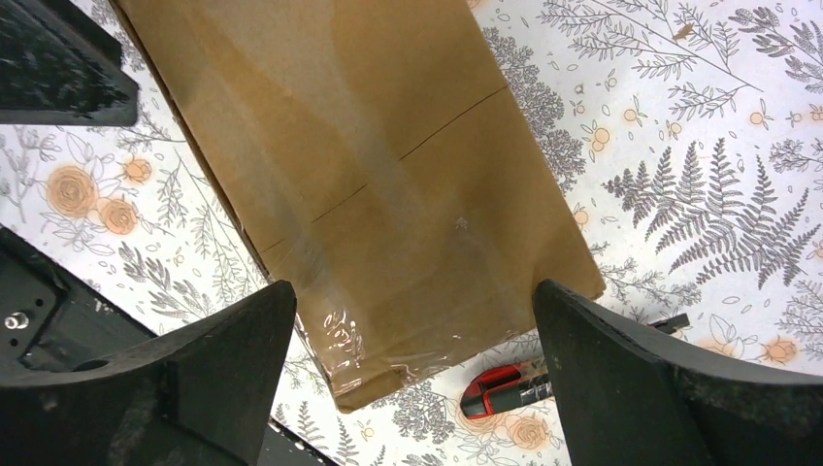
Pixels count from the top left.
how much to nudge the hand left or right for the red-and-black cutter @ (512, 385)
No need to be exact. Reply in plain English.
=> The side-to-side move that centers the gripper on the red-and-black cutter @ (512, 385) is 7 cm to the right.
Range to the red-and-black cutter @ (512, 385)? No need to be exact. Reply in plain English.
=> The z-distance from the camera to the red-and-black cutter @ (512, 385) is 29 cm.
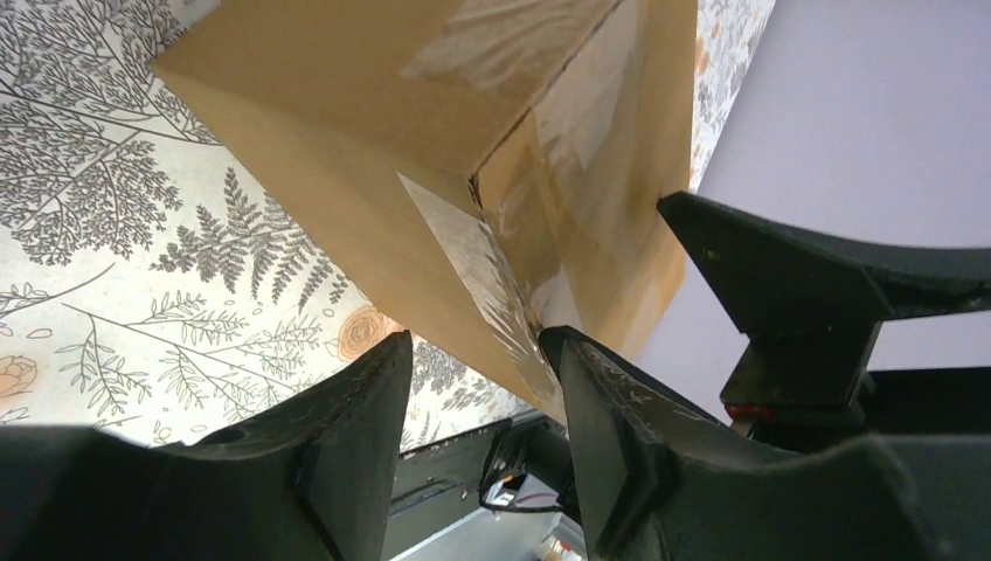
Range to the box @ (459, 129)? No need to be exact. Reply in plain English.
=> The z-distance from the camera to the box @ (459, 129) is 11 cm.
